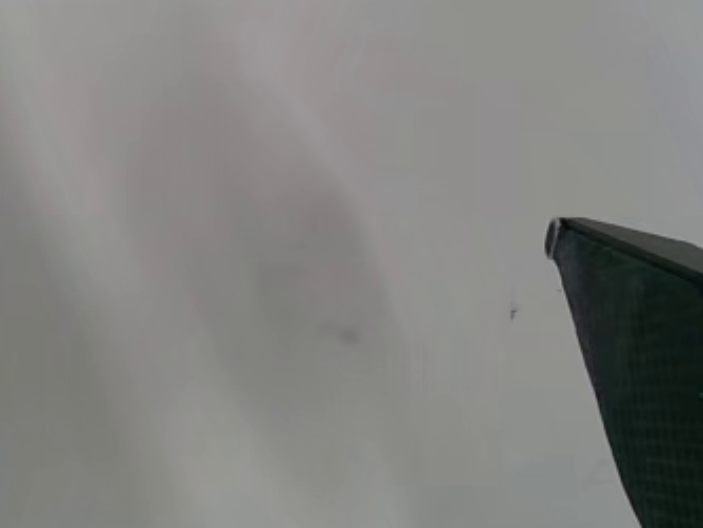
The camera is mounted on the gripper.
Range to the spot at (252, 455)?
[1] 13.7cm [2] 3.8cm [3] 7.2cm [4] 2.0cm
1

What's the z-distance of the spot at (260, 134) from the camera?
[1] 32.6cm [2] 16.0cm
2

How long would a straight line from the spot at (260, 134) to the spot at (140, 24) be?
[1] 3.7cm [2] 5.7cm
1

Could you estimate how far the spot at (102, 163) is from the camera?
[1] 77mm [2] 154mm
2

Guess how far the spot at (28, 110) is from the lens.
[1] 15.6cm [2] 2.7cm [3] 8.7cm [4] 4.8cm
1

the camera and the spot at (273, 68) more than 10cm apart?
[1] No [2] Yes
2

